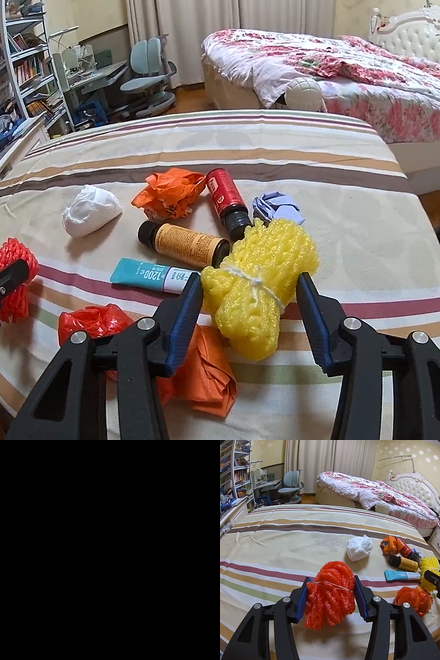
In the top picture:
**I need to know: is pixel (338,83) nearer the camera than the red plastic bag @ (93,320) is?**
No

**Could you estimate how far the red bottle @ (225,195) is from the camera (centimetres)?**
18.8 centimetres

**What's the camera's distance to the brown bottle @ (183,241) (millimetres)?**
161 millimetres

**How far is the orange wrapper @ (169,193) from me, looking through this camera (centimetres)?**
17.9 centimetres

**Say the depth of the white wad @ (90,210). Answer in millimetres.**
186 millimetres

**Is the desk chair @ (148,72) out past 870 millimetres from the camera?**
Yes

